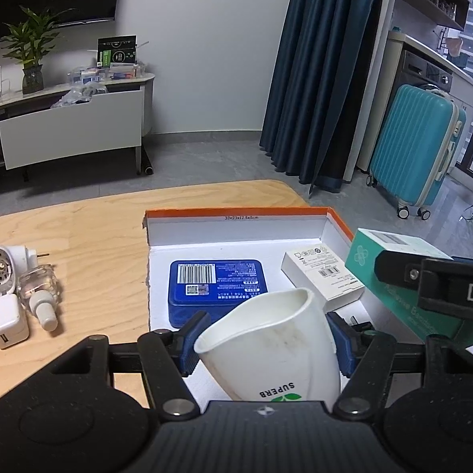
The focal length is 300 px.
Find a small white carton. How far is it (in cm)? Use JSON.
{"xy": [321, 275], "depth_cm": 29.5}
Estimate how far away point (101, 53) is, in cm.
97.8
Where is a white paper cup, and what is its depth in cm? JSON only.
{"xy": [269, 353], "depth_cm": 9.6}
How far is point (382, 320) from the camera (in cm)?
27.5
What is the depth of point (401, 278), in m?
0.133
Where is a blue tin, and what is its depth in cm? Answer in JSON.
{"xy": [217, 287], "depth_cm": 25.1}
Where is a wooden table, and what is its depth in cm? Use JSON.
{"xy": [82, 233], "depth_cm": 32.5}
